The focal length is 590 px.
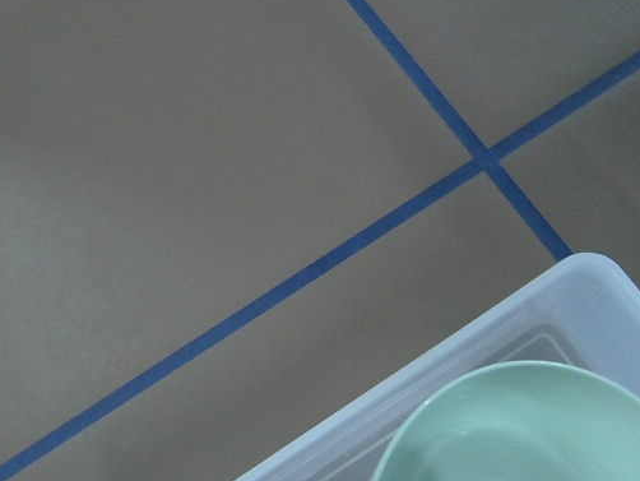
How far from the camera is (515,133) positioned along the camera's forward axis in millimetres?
362

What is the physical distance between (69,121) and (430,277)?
0.920 ft

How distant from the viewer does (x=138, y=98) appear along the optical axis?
0.423m

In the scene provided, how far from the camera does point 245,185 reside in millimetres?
387

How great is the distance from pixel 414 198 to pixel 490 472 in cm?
17.2

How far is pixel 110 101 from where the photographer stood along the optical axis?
0.428 metres

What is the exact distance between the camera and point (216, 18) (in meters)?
0.431

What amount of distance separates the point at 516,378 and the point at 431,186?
170 mm

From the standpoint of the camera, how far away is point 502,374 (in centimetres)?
21.2

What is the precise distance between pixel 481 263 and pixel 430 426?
0.142 meters

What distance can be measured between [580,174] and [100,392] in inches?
12.48

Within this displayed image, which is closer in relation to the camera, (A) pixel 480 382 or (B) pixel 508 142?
(A) pixel 480 382

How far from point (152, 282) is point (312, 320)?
0.357 feet

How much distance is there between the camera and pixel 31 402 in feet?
1.216

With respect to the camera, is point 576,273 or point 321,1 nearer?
point 576,273

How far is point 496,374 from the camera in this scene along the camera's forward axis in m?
0.211

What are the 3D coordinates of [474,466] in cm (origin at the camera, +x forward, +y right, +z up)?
(23.8, 6.2, -9.1)

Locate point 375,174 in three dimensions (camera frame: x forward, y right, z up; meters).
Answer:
(0.372, 0.035, 0.041)

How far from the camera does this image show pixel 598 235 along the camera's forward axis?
33.5 cm

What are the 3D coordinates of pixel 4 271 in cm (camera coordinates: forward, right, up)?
(40.3, -21.5, -2.1)

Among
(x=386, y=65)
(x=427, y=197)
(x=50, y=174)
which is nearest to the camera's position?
(x=427, y=197)

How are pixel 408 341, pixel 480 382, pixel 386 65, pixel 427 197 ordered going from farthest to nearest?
pixel 386 65 → pixel 427 197 → pixel 408 341 → pixel 480 382
